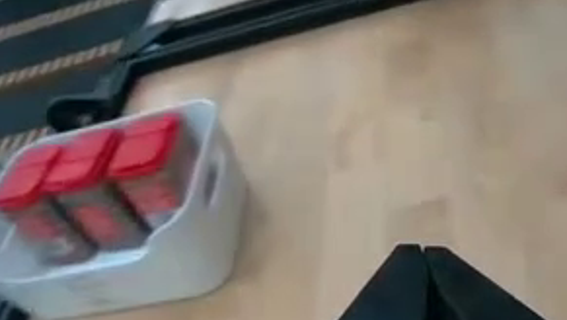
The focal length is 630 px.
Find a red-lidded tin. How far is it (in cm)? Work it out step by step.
Pixel: (156, 155)
Opposite edges: (135, 210), (175, 114)
Span in the image = sqrt((175 - 135)^2 + (210 - 114)^2) = 104 px
Physical span ≈ 7.9 cm
Depth = focal length * physical span / span in the image = 630 * 7.9 / 104 = 47.9 cm
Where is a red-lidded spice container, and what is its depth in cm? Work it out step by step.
Pixel: (78, 186)
Opposite edges: (75, 139), (108, 249)
Span in the image = sqrt((108 - 75)^2 + (249 - 139)^2) = 115 px
Physical span ≈ 9.3 cm
Depth = focal length * physical span / span in the image = 630 * 9.3 / 115 = 50.9 cm
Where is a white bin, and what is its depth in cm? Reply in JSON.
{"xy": [166, 272], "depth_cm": 44.2}
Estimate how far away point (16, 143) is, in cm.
244.7
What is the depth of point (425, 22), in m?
0.639
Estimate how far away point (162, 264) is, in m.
0.433
